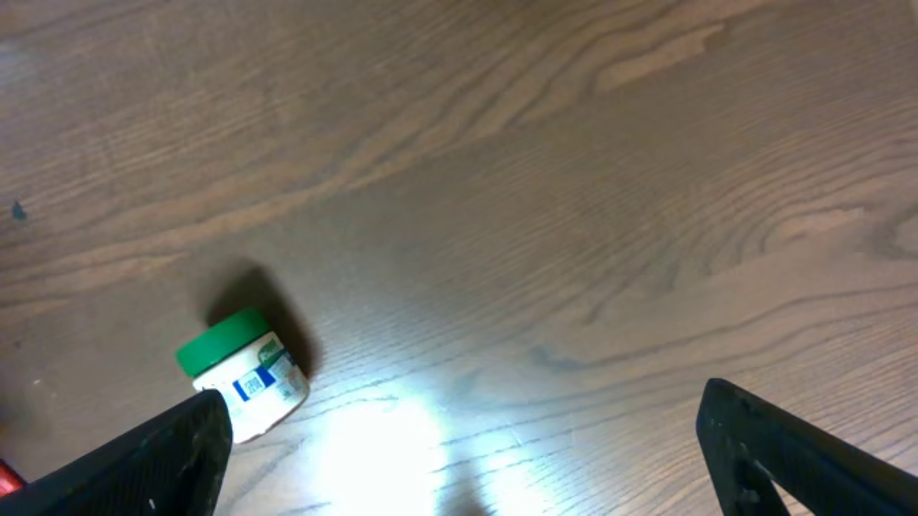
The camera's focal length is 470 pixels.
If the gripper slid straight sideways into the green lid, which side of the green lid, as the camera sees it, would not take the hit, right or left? left
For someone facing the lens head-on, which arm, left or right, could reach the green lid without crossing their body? right
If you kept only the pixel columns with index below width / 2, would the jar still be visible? yes
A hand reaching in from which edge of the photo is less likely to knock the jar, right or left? right
